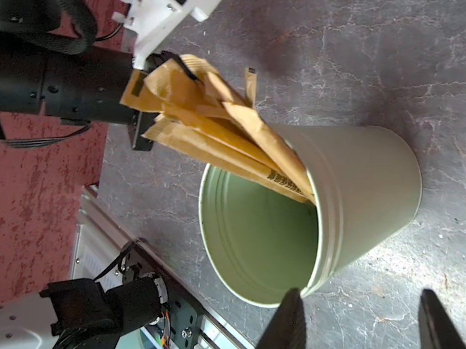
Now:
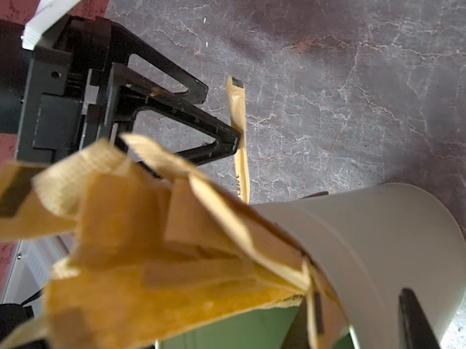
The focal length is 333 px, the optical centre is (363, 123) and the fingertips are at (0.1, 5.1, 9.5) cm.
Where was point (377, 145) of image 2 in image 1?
[347, 102]
